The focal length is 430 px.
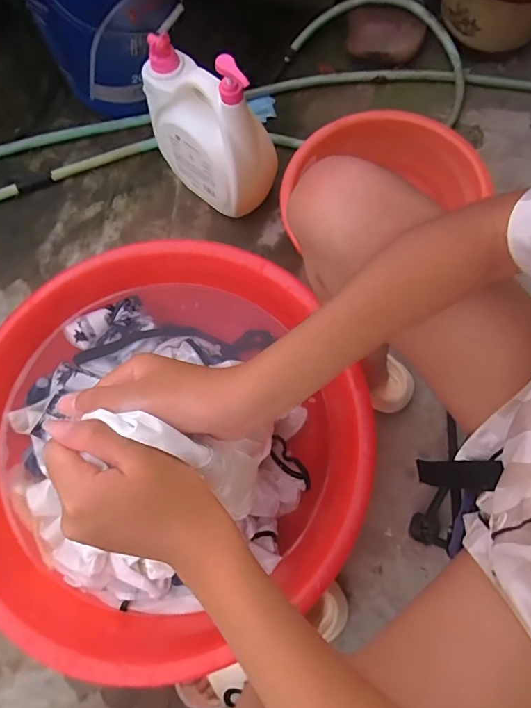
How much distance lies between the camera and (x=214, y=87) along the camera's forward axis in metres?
0.671

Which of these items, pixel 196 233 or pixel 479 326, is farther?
pixel 196 233

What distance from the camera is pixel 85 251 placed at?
88.6 cm

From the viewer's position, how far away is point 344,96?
3.192 ft

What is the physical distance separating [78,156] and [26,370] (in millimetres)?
528

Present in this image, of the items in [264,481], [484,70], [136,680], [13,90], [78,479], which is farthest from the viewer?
[13,90]

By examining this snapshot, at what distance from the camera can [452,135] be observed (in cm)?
75.1

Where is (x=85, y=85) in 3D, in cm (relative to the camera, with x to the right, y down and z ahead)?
(-37.3, -56.3, 90.2)

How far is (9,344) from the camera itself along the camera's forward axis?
0.646 metres

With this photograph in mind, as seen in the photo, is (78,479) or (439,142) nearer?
(78,479)

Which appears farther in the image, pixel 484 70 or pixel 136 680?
pixel 484 70

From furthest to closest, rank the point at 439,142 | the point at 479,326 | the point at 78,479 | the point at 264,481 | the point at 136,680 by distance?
1. the point at 439,142
2. the point at 264,481
3. the point at 136,680
4. the point at 479,326
5. the point at 78,479

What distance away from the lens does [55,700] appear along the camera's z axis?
0.673 metres

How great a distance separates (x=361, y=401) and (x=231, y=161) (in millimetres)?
462

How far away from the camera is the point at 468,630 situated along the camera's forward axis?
35.2 cm

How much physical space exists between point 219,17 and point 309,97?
0.793ft

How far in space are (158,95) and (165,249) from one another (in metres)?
0.292

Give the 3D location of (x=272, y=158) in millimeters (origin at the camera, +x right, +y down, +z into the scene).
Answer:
(15, -359, 777)

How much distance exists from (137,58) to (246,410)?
851 mm

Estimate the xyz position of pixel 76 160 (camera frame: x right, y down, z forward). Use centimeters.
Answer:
(-41.3, -42.8, 95.5)

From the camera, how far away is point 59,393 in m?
0.684

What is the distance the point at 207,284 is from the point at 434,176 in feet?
1.523

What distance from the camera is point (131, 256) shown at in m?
0.669
